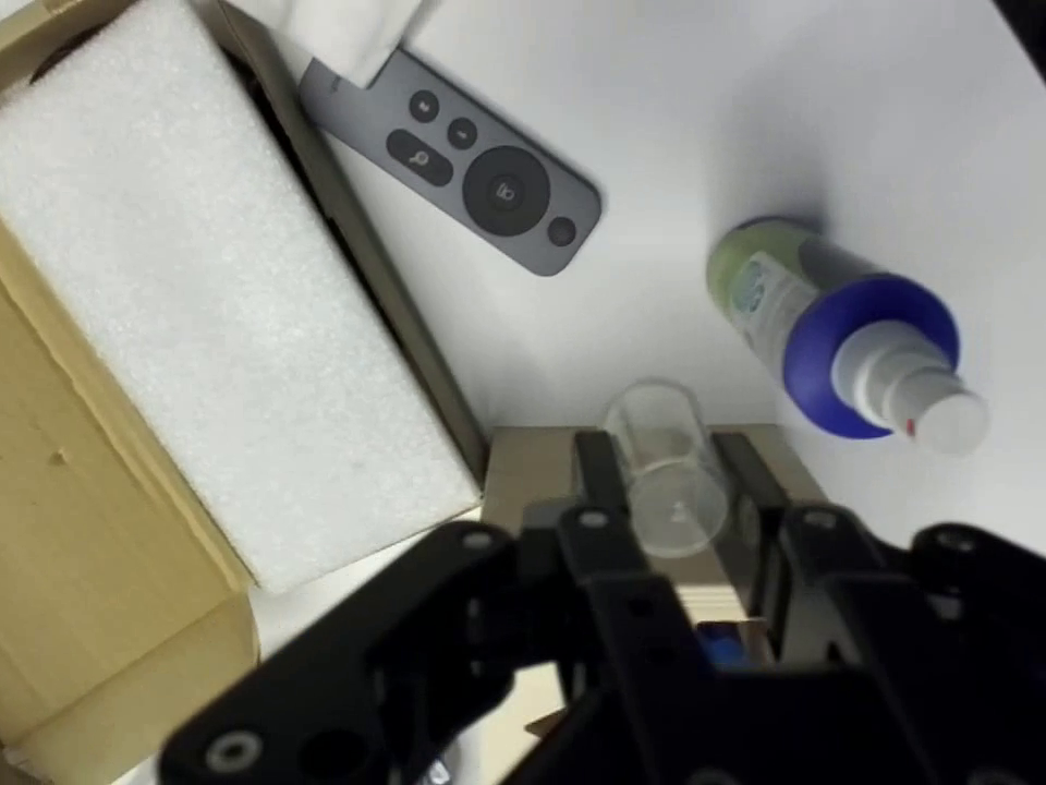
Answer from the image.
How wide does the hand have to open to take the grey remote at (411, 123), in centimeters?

4.5 cm

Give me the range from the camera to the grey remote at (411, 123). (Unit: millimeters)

346 mm

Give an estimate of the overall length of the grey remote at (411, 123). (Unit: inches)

4.5 in

